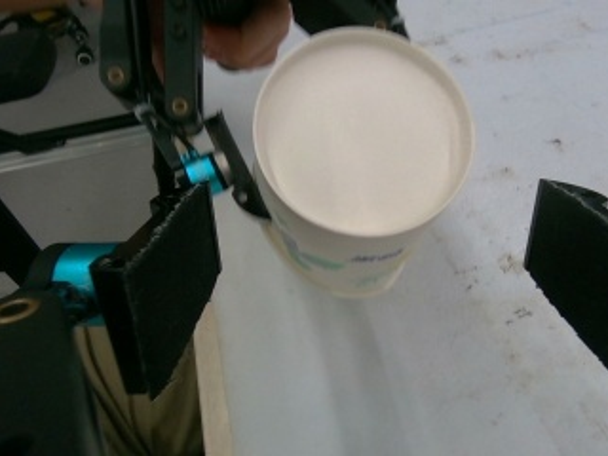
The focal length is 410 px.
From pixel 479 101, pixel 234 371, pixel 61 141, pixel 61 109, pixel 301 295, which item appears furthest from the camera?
pixel 61 109

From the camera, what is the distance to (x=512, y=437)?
181 mm

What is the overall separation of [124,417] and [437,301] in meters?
0.250

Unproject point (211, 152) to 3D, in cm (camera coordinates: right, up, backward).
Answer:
(-3.0, 2.5, -13.9)

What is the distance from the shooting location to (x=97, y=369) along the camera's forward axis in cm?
34.0

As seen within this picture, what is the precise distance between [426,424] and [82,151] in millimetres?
1377

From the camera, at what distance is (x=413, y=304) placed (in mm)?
228

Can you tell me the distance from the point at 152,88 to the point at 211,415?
15.6 centimetres

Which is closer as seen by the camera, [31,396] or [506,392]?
[31,396]

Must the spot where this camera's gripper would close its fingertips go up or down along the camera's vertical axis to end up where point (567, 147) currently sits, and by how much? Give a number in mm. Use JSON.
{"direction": "up", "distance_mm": 65}

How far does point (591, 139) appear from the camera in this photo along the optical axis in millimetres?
283

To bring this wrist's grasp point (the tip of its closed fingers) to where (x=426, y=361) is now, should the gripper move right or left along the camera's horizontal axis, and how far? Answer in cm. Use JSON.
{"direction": "right", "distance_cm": 4.5}

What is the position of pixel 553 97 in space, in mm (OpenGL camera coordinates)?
(202, 105, -316)

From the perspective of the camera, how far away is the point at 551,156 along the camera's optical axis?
27.9cm

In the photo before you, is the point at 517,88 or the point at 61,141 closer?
the point at 517,88

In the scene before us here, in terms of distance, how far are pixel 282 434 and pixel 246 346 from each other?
50mm

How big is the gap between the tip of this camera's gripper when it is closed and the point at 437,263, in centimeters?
14.5

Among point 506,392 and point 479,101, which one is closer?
point 506,392

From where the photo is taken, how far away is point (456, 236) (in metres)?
0.250

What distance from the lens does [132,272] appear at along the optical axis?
0.070m

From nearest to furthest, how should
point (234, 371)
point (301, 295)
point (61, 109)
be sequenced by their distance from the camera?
1. point (234, 371)
2. point (301, 295)
3. point (61, 109)

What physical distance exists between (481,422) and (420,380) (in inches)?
1.30

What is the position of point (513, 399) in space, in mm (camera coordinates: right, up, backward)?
(101, -83, -190)

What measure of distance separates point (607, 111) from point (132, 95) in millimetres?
335

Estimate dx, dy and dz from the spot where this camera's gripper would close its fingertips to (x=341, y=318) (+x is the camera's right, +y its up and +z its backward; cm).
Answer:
(0.2, -4.4, -11.9)

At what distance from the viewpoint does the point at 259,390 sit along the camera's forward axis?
213 millimetres

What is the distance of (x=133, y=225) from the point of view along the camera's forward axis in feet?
3.637
